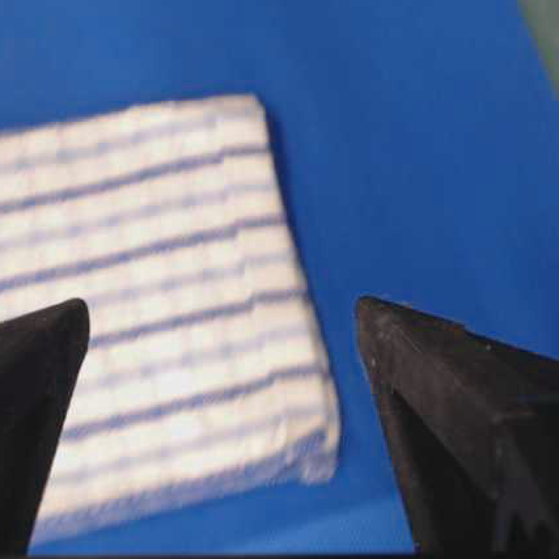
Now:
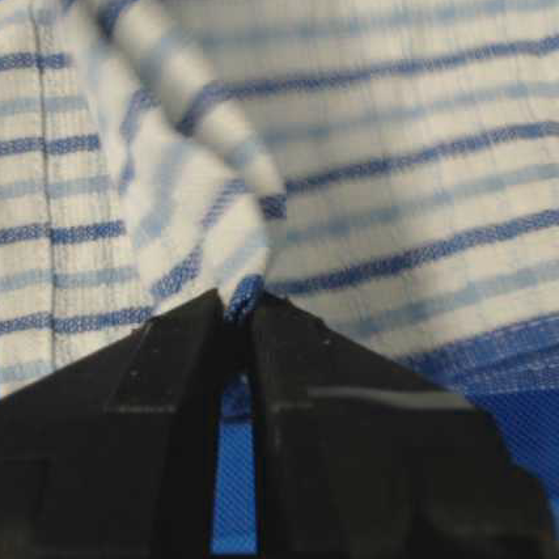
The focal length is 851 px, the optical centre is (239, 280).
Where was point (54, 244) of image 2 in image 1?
out of view
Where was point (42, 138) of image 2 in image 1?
out of view
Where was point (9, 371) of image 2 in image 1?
out of view
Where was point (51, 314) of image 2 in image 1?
out of view
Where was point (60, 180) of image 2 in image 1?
out of view
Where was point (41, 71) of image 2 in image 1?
out of view
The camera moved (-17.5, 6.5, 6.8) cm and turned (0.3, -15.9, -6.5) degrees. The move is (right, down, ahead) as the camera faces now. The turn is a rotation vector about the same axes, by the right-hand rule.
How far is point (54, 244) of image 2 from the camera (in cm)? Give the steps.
In image 1: out of view, so can't triangulate
Depth: about 22.4 cm
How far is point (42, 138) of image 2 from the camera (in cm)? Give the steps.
In image 1: out of view, so can't triangulate
Depth: about 23.4 cm
